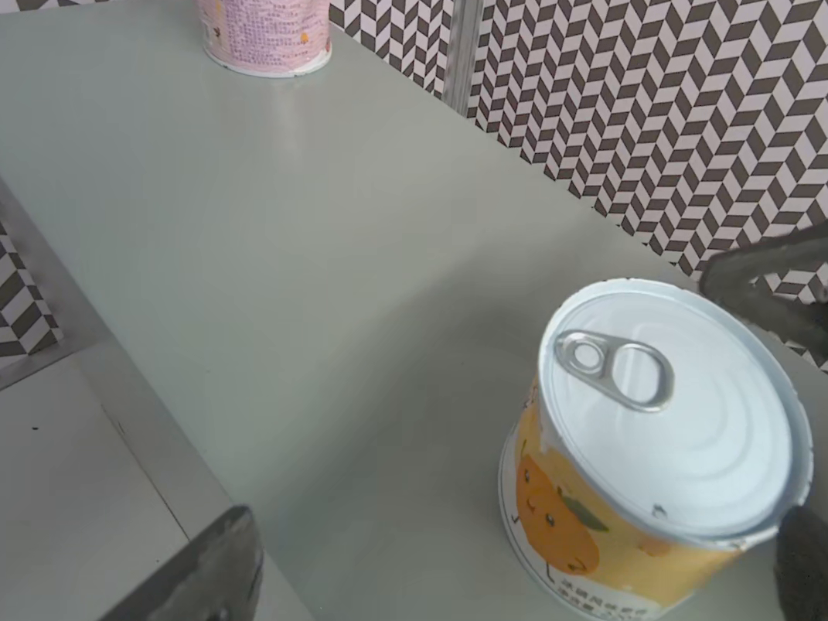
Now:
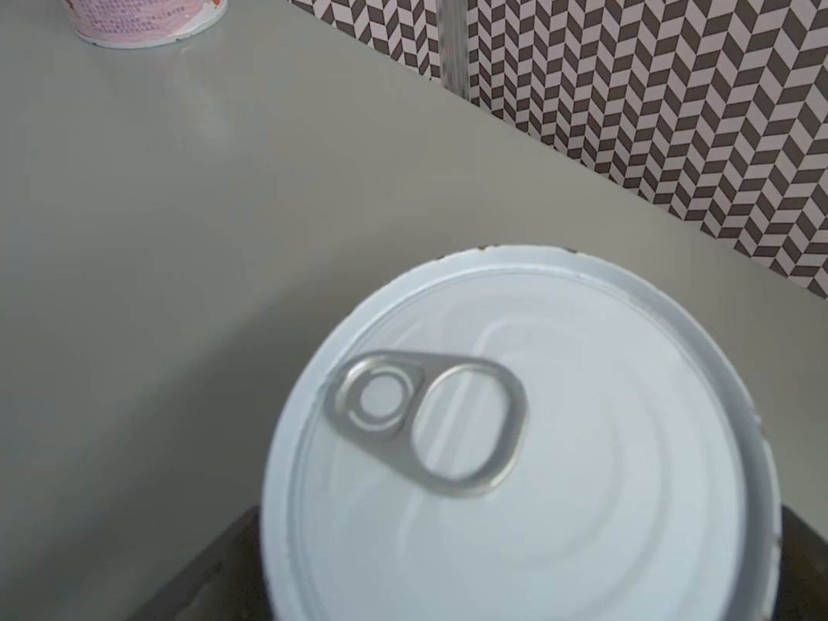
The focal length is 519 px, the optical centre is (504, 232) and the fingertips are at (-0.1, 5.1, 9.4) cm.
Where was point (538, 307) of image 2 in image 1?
[662, 317]
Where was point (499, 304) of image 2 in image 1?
[639, 313]
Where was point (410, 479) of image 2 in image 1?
[615, 400]
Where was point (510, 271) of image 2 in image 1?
[641, 294]
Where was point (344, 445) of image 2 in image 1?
[572, 377]
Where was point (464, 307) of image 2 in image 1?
[619, 312]
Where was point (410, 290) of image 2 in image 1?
[584, 298]
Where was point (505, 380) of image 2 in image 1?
[655, 356]
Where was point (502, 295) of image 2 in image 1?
[640, 308]
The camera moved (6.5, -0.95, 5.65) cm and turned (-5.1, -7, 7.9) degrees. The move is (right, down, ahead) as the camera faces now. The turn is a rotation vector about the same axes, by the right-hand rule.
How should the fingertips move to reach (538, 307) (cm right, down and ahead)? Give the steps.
Match in image 1: (662, 317)
Lens distortion: small
Corrected for the turn = (662, 317) rotated by (5.1, 7, -7.9) degrees = (740, 245)
Shift in x = 740 - 538 = 202 px
Pixels from centre = 740 - 504 = 236 px
Depth = (focal length * move right - pixels from centre * move ahead) / shift = (519 * 6.5 - 236 * 5.65) / 202 = (3373.5 - 1333.4) / 202 = 2040.1 / 202 = 10.1 cm
Right of the camera = (x - centre x) * depth / focal length = (538 - 504) * 10.1 / 519 = 0.7 cm
Down from the camera = (y - centre y) * depth / focal length = (307 - 232) * 10.1 / 519 = 1.5 cm
From the fingertips = (right, down, depth) - fingertips = (0.7, 1.5, 10.1) - (-0.1, 5.1, 9.4) = (0.8, -3.6, 0.7) cm
Would closing now pinch that exact spot? no
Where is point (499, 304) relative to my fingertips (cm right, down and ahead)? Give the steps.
Match in image 1: (639, 313)
Lens distortion: small
Corrected for the turn = (639, 313) rotated by (5.1, 7, -7.9) degrees = (715, 244)
Shift in x = 715 - 499 = 216 px
Pixels from centre = 715 - 504 = 211 px
Depth = (focal length * move right - pixels from centre * move ahead) / shift = (519 * 6.5 - 211 * 5.65) / 216 = (3373.5 - 1192.15) / 216 = 2181.35 / 216 = 10.1 cm
Right of the camera = (x - centre x) * depth / focal length = (499 - 504) * 10.1 / 519 = -0.1 cm
Down from the camera = (y - centre y) * depth / focal length = (304 - 232) * 10.1 / 519 = 1.4 cm
From the fingertips = (right, down, depth) - fingertips = (-0.1, 1.4, 10.1) - (-0.1, 5.1, 9.4) = (0.0, -3.7, 0.7) cm
Would closing now pinch that exact spot? no
